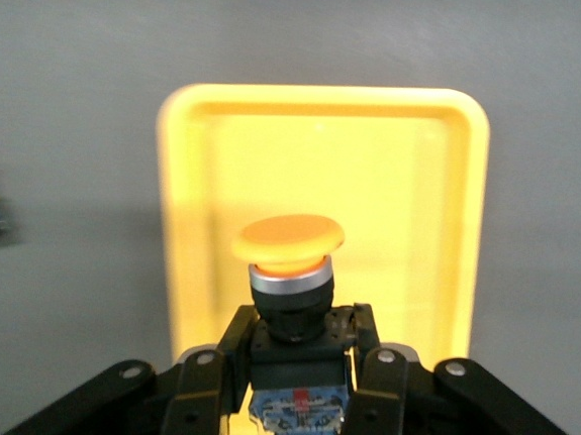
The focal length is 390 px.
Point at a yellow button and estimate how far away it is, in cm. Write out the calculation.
Pixel: (286, 245)
Edge pixels: (231, 245), (339, 245)
Apparent size = 339 - 231 = 108 px
Real size ~ 3.7 cm
Depth = focal length * real size / apparent size = 390 * 3.7 / 108 = 13.4 cm
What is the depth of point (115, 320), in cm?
38.4
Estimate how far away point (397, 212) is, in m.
0.358
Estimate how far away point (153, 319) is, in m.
0.383
